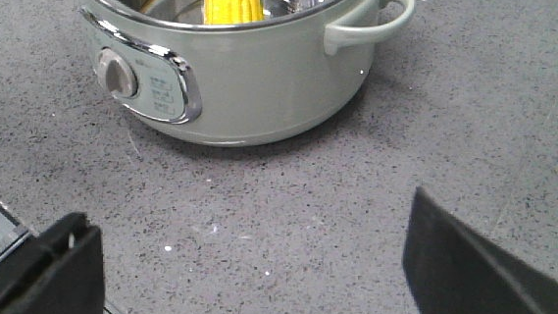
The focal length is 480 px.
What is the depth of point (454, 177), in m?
0.378
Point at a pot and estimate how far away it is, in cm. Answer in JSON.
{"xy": [258, 82], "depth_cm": 33.3}
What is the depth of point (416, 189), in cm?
36.7
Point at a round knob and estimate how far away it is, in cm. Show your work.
Location: (117, 76)
Opposite edges: (97, 57), (134, 94)
Apparent size = √((134 - 97)² + (94 - 57)²) = 52 px
Real size ≈ 4.0 cm
Distance from the camera = focal length · real size / apparent size = 480 · 4.0 / 52 = 36.9 cm
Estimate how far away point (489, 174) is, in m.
0.378
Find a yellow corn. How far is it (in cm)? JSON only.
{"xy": [231, 0], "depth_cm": 39.8}
